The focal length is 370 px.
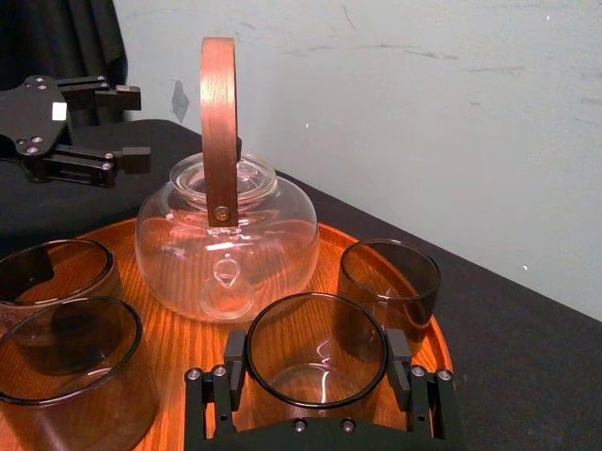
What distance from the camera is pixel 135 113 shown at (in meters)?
0.87

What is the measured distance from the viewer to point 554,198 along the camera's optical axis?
0.987 ft

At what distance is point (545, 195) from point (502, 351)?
137mm

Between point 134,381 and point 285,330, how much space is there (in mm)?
77

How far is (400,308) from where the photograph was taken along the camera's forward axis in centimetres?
21.7

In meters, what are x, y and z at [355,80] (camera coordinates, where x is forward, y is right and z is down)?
(0.406, 0.057, -0.166)

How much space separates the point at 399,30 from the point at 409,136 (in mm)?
101

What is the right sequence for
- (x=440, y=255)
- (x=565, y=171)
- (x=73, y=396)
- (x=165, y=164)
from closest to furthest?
(x=73, y=396) < (x=565, y=171) < (x=440, y=255) < (x=165, y=164)

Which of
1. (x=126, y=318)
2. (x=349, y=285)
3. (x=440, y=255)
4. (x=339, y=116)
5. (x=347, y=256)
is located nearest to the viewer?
(x=126, y=318)

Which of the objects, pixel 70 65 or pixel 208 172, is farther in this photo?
pixel 70 65

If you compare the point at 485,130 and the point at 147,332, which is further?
the point at 485,130

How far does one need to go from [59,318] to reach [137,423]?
7.1 cm

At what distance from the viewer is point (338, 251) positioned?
0.36 m

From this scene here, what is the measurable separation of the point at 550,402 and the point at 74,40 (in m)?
0.98

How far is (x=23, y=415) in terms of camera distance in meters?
0.15

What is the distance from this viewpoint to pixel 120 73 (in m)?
0.85

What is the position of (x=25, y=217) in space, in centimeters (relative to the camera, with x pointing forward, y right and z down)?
(39.3, -29.7, -1.5)

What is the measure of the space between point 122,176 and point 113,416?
394mm

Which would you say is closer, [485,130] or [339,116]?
[485,130]

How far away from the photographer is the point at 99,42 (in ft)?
2.59

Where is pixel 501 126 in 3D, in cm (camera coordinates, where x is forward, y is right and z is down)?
(31.3, 16.9, -9.0)

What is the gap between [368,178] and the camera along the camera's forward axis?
1.428 feet

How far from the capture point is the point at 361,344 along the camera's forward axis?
186mm
